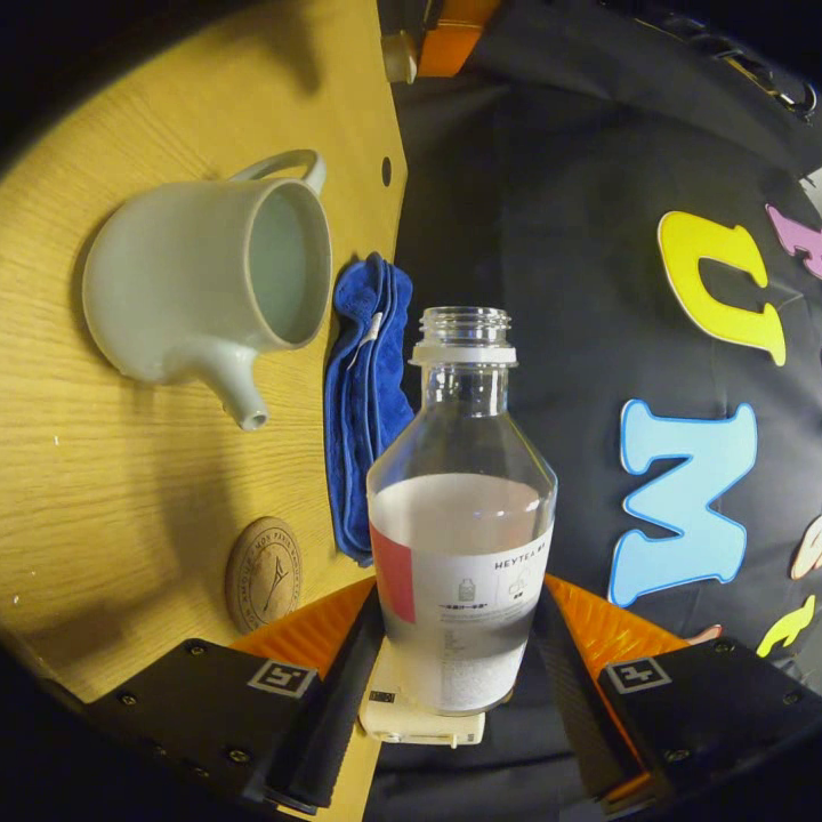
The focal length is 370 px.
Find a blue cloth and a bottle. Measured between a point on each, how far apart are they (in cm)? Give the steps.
Blue cloth: pixel (365, 403), depth ≈ 31.4 cm
Bottle: pixel (461, 481), depth ≈ 9.0 cm
Offset across the image ≈ 8.7 cm
Depth offset = 31.4 - 9.0 = 22.4 cm
Distance = √(offset across the image² + depth offset²) = √(8.7² + 22.4²) = 24.0 cm
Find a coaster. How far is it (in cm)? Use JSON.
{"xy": [264, 566], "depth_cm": 18.9}
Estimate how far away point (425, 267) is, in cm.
54.4
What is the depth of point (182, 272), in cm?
8.1
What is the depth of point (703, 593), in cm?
48.6
